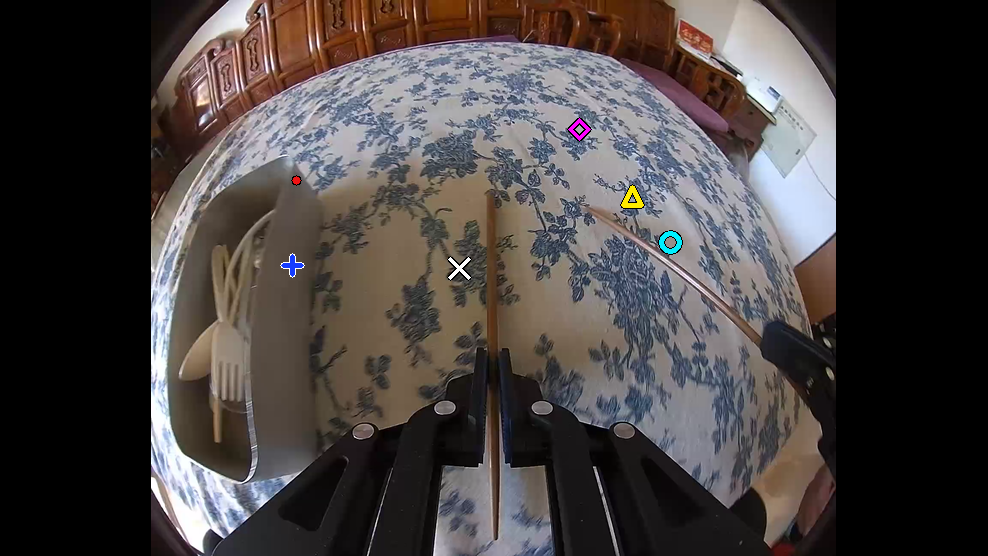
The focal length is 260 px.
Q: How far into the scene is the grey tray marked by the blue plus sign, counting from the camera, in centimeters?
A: 12.3 cm
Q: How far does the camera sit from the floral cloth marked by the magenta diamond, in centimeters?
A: 22.3 cm
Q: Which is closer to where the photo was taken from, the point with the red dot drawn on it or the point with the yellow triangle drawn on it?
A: The point with the red dot drawn on it
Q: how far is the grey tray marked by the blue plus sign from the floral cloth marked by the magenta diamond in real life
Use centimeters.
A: 27.7 cm
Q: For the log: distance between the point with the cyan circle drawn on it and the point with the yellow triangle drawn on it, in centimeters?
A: 4.9 cm
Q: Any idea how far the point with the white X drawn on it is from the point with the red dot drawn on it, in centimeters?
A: 12.8 cm
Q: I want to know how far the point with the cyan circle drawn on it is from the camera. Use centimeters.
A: 16.9 cm
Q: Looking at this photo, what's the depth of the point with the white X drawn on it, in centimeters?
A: 15.3 cm
